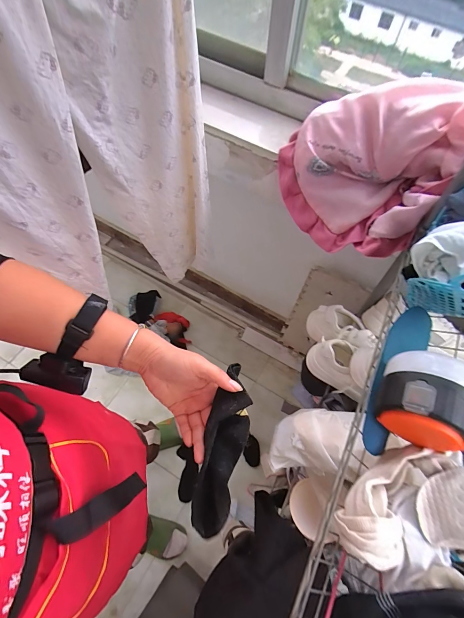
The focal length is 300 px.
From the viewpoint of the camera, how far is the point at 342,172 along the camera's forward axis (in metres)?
0.551

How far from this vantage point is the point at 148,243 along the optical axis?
0.663 m

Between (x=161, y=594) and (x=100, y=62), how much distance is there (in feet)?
4.335

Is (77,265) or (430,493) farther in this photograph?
(77,265)

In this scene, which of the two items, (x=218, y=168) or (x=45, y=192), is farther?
(x=218, y=168)

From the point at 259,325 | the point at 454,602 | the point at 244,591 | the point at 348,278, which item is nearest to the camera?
the point at 454,602

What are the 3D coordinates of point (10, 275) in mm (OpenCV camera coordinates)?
(-229, -34, 319)

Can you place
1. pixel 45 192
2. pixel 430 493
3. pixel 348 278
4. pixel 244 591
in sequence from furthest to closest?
pixel 348 278, pixel 244 591, pixel 45 192, pixel 430 493

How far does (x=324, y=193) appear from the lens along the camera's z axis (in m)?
0.580

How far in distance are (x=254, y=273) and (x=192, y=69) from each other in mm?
917

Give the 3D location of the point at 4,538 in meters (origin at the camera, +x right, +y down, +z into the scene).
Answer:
(-0.186, 0.189, 0.239)

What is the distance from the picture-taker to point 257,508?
0.647 metres

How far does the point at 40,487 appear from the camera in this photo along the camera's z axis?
30.1cm

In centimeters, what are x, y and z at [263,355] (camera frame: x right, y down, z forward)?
(15.7, 23.0, 142.4)

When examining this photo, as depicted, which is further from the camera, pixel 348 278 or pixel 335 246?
pixel 348 278

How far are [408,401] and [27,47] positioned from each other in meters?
0.548

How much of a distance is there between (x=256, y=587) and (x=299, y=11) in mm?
1025

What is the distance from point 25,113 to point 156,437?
0.966 m

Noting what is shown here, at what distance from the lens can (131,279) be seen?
1604 mm

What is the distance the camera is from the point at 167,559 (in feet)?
3.339

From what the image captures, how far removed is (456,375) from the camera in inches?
13.38

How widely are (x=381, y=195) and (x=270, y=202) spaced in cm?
27.5

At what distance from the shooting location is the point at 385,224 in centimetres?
51.1
